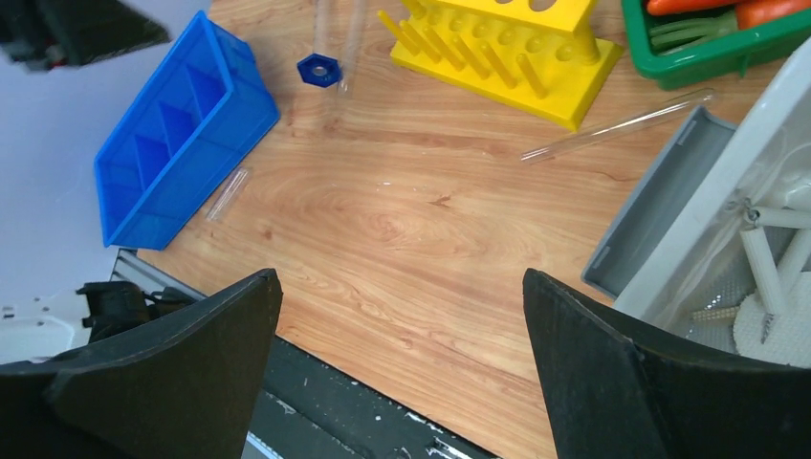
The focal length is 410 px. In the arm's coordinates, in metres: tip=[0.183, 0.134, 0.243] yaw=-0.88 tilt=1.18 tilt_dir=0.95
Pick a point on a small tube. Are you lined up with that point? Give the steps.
Small tube: at (756, 244)
Where the gripper would land, going straight down: (546, 301)
Error right in the image ≈ 0.133 m
Error up in the image ≈ 0.026 m
Image right, in the arm's axes = (cos(yaw), sin(yaw)) = (cos(-0.88), sin(-0.88)) = (0.637, -0.771)
Image up, in the arm's axes = (-sin(yaw), cos(yaw)) = (0.771, 0.637)
Move = error right × image right + error up × image up = 0.133 × (0.637, -0.771) + 0.026 × (0.771, 0.637) = (0.105, -0.086) m
Goal = tip + move = (0.183, 0.134) + (0.105, -0.086) = (0.288, 0.048) m
Distance to move = √(0.105² + (-0.086)²) = 0.136 m
Lined up (within 0.02 m)? 0.136 ≥ 0.02, so no
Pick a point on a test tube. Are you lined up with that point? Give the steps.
Test tube: at (660, 114)
Where the gripper would land, going straight down: (546, 301)
Error right in the image ≈ 0.101 m
Error up in the image ≈ 0.142 m
Image right, in the arm's axes = (cos(yaw), sin(yaw)) = (cos(-0.88), sin(-0.88)) = (0.637, -0.771)
Image up, in the arm's axes = (-sin(yaw), cos(yaw)) = (0.771, 0.637)
Move = error right × image right + error up × image up = 0.101 × (0.637, -0.771) + 0.142 × (0.771, 0.637) = (0.174, 0.013) m
Goal = tip + move = (0.183, 0.134) + (0.174, 0.013) = (0.357, 0.147) m
Distance to move = √(0.174² + 0.013²) = 0.174 m
Lined up (within 0.02 m)? 0.174 ≥ 0.02, so no
